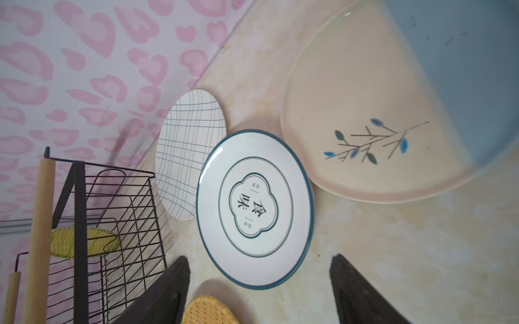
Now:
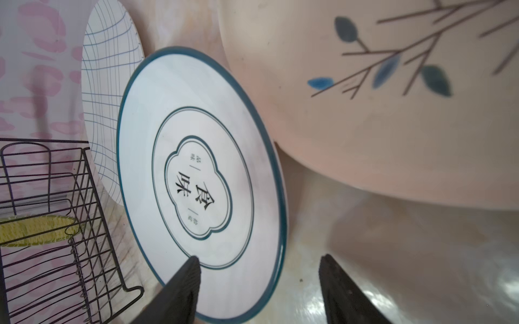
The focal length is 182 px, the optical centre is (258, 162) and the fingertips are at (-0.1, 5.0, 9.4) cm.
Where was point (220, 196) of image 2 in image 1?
[270, 208]
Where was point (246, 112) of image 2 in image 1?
[294, 162]
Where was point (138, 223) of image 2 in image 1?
[205, 228]
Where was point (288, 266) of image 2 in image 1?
[311, 248]
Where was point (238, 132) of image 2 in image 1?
[286, 172]
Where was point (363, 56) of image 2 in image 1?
[346, 146]
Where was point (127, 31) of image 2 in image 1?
[211, 109]
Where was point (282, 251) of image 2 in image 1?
[309, 240]
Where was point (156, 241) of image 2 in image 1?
[215, 241]
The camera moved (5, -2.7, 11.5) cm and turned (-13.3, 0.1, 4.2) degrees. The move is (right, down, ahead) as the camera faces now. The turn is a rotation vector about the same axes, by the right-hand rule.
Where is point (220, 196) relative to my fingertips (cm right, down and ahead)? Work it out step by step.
Match in image 1: (270, 208)
Lens distortion: small
Corrected for the turn = (270, 208) rotated by (13.3, -0.1, -4.2) degrees = (271, 164)
Disparity in x = 271 − 220 = 51 px
Pixels from centre = 271 − 258 = 13 px
Depth = (focal length × move right − pixels from centre × move ahead) ÷ disparity = (182 × 5 − 13 × 11.5) ÷ 51 = (910 − 149.5) ÷ 51 = 760.5 ÷ 51 = 14.9 cm
Right of the camera ≈ -3.1 cm
Down from the camera ≈ 2.6 cm
From the fingertips = (right, down, depth) − fingertips = (-3.1, 2.6, 14.9) − (-0.1, 5.0, 9.4) = (-3.0, -2.4, 5.5) cm
Between the fingers? no
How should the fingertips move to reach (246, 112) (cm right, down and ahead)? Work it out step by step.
Match in image 1: (294, 162)
Lens distortion: small
Corrected for the turn = (294, 162) rotated by (13.3, -0.1, -4.2) degrees = (293, 116)
Disparity in x = 293 − 246 = 47 px
Pixels from centre = 293 − 258 = 35 px
Depth = (focal length × move right − pixels from centre × move ahead) ÷ disparity = (182 × 5 − 35 × 11.5) ÷ 47 = (910 − 402.5) ÷ 47 = 507.5 ÷ 47 = 10.8 cm
Right of the camera ≈ -0.7 cm
Down from the camera ≈ -2.8 cm
From the fingertips = (right, down, depth) − fingertips = (-0.7, -2.8, 10.8) − (-0.1, 5.0, 9.4) = (-0.6, -7.8, 1.4) cm
Between the fingers? no
